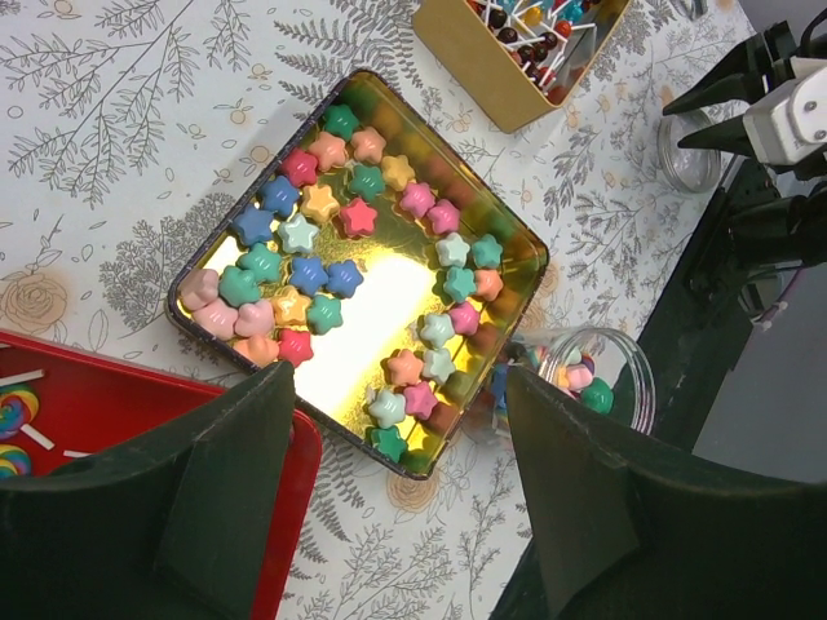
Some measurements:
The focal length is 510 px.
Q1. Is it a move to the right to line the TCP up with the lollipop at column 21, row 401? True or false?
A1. False.

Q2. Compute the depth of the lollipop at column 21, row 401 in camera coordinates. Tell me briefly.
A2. 9.2 inches or so.

